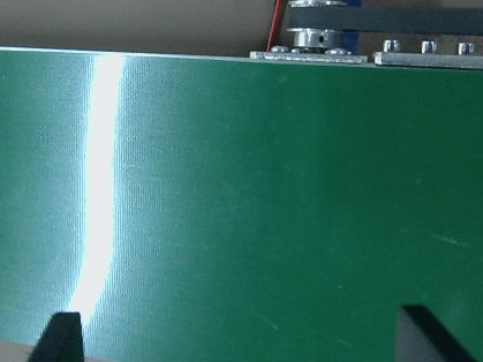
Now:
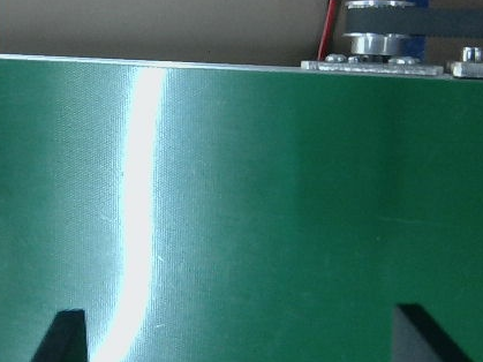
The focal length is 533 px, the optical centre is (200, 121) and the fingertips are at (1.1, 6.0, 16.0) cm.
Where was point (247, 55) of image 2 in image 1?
[203, 47]
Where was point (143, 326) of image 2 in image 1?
[112, 300]
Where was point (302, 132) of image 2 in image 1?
[250, 113]
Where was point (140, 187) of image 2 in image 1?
[102, 167]
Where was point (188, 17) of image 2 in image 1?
[148, 13]
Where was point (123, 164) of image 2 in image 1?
[86, 146]
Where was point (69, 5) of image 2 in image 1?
[37, 1]
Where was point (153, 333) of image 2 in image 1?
[121, 306]
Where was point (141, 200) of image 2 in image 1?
[104, 179]
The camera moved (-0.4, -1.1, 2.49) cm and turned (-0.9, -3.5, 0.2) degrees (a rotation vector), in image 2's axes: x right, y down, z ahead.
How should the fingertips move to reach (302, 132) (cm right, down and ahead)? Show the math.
In image 1: (250, 113)
Lens distortion: small
Without the rotation = (250, 113) rotated by (0.9, 3.5, -0.2) degrees = (283, 104)
Disparity in y = 104 - 132 = -28 px
Pixels from centre = 104 - 121 = -17 px
Depth = (focal length * move down - pixels from centre * move ahead) / disparity = (533 * (-1.1) - (-17) * 2.49) / (-28) = (-586.3 - (-42.33)) / (-28) = -543.97 / (-28) = 19.4 cm
Right of the camera = (x - centre x) * depth / focal length = (302 - 200) * 19.4 / 533 = 3.7 cm
Down from the camera = (y - centre y) * depth / focal length = (132 - 121) * 19.4 / 533 = 0.4 cm
From the fingertips = (right, down, depth) - fingertips = (3.7, 0.4, 19.4) - (1.1, 6.0, 16.0) = (2.6, -5.6, 3.4) cm
Between the fingers? no
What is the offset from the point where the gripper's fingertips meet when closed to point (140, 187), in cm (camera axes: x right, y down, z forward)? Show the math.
In image 1: (102, 167)
Lens distortion: small
Without the rotation = (102, 167) rotated by (0.9, 3.5, -0.2) degrees = (136, 158)
Disparity in y = 158 - 187 = -29 px
Pixels from centre = 158 - 121 = 37 px
Depth = (focal length * move down - pixels from centre * move ahead) / disparity = (533 * (-1.1) - 37 * 2.49) / (-29) = (-586.3 - 92.13) / (-29) = -678.43 / (-29) = 23.4 cm
Right of the camera = (x - centre x) * depth / focal length = (140 - 200) * 23.4 / 533 = -2.6 cm
Down from the camera = (y - centre y) * depth / focal length = (187 - 121) * 23.4 / 533 = 2.9 cm
From the fingertips = (right, down, depth) - fingertips = (-2.6, 2.9, 23.4) - (1.1, 6.0, 16.0) = (-3.7, -3.1, 7.4) cm
Between the fingers? no
